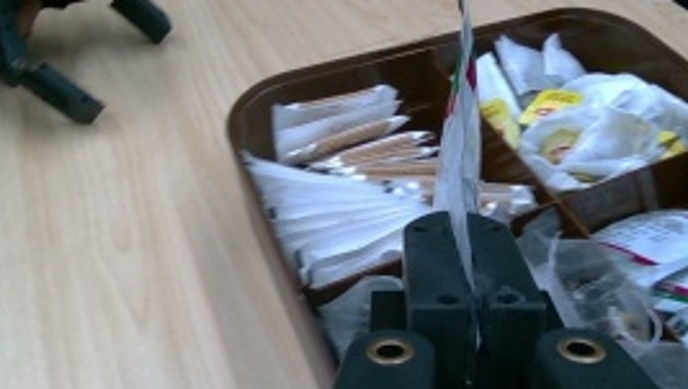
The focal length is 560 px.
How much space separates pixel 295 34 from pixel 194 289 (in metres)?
0.233

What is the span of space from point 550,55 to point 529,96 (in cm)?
3.7

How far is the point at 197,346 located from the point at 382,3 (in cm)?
32.4

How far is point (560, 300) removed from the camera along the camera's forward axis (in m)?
0.207

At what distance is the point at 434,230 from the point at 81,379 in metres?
0.215

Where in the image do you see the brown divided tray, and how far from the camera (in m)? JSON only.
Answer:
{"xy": [248, 114], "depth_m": 0.289}

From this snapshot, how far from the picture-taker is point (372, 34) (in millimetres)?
439

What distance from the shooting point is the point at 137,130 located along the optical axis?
0.371 meters

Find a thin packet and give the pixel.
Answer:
[457,142]

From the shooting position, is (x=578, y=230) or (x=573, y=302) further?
(x=578, y=230)

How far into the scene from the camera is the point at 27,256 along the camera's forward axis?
1.003 ft

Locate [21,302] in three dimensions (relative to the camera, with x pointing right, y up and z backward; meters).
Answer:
(-0.154, -0.053, -0.286)

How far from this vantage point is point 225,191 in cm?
33.1

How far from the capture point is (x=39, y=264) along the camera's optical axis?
11.88 inches

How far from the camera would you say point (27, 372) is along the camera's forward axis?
10.27 inches

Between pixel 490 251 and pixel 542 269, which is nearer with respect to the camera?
pixel 490 251

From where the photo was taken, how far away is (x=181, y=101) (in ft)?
1.276

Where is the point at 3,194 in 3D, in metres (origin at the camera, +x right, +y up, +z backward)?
(-0.190, -0.001, -0.337)

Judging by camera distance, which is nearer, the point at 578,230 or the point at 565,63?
the point at 578,230
